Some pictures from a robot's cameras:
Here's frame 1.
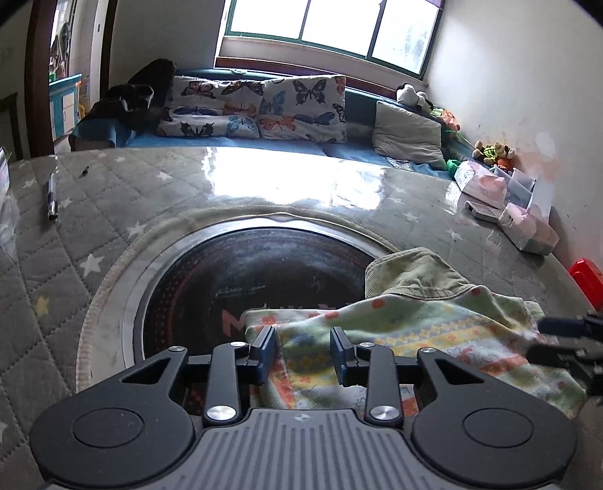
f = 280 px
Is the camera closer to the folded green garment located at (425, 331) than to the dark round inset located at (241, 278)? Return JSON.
{"value": true}
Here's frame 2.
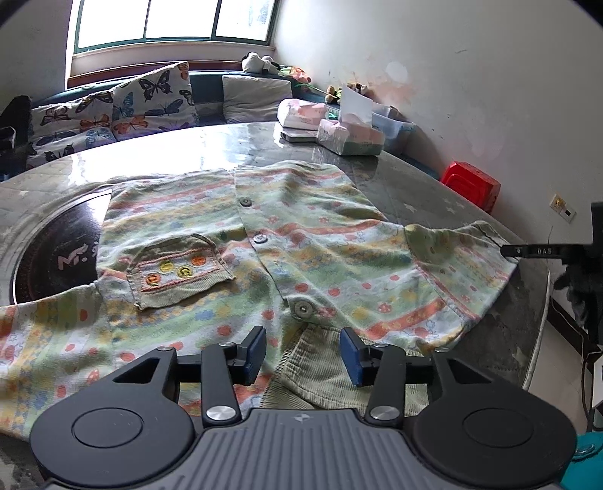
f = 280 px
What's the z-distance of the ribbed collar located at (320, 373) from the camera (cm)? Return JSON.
{"value_cm": 16.3}
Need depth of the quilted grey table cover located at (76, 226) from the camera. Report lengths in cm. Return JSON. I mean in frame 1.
{"value_cm": 21.6}
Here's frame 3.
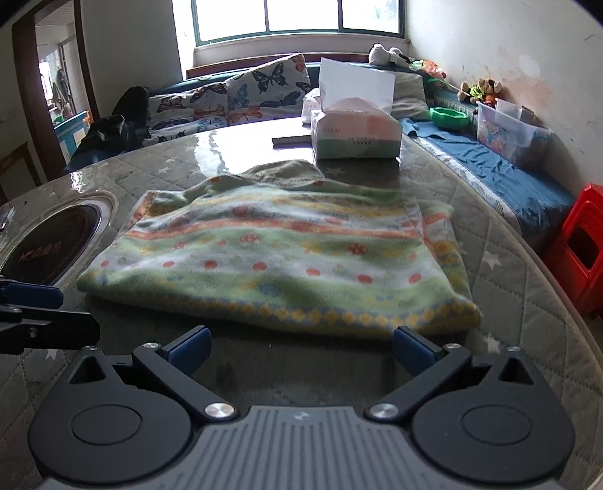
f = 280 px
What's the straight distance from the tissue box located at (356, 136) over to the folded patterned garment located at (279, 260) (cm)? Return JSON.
{"value_cm": 23.6}
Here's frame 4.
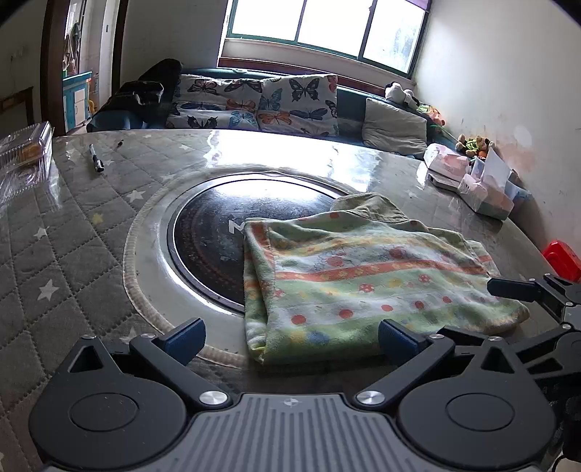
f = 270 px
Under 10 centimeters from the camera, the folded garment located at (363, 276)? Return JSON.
{"value": false}
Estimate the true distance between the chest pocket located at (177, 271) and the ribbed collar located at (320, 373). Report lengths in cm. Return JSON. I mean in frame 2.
{"value_cm": 13.8}
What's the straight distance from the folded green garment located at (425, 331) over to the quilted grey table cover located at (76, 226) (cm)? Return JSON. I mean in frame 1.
{"value_cm": 33.6}
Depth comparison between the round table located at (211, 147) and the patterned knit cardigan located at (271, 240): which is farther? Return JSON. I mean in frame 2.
{"value": "round table"}
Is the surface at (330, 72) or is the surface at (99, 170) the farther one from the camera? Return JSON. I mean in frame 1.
{"value": "surface at (330, 72)"}
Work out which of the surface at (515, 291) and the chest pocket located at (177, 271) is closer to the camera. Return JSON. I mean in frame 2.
{"value": "chest pocket located at (177, 271)"}
